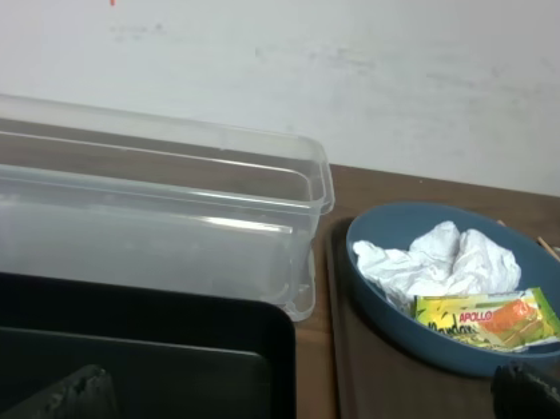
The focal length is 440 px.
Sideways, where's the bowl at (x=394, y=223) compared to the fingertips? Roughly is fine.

My estimate is 9 centimetres to the right.

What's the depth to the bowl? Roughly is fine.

44 centimetres.

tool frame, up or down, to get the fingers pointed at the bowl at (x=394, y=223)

It's down.

